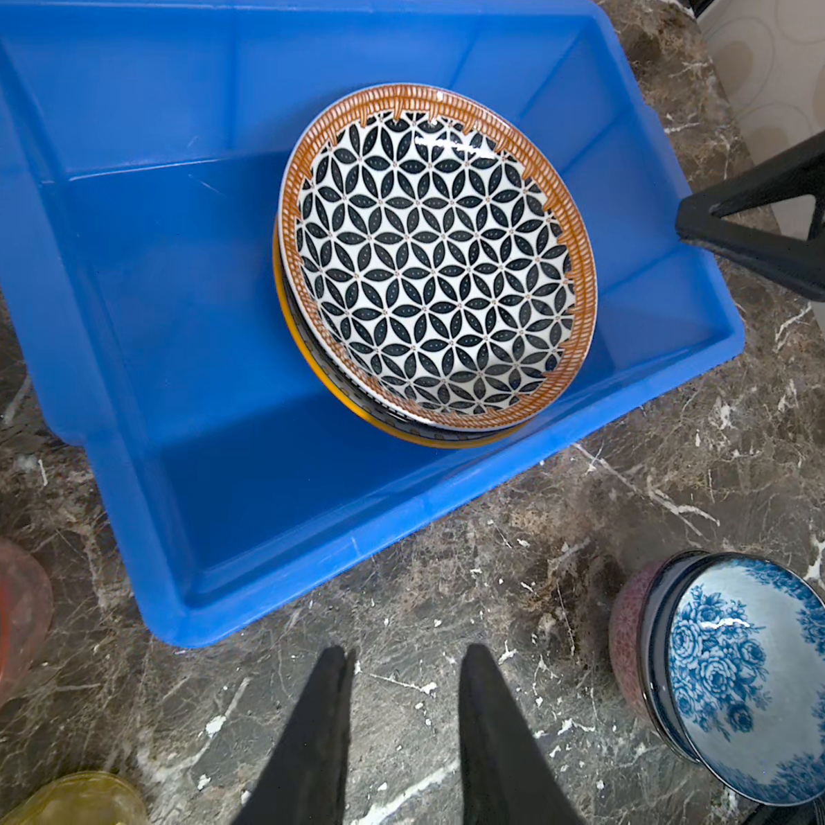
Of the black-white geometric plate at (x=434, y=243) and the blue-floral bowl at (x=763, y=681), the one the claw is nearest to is the black-white geometric plate.
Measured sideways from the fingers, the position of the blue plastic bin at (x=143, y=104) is 127 mm to the left.
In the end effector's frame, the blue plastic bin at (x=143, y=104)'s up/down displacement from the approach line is 111 mm up.
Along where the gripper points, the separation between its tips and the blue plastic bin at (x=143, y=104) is 214 mm.
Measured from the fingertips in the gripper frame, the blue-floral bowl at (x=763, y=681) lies 231 mm to the right, 189 mm down and 127 mm forward.
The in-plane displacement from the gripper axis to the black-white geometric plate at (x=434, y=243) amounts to 25 mm to the right and 41 mm up.
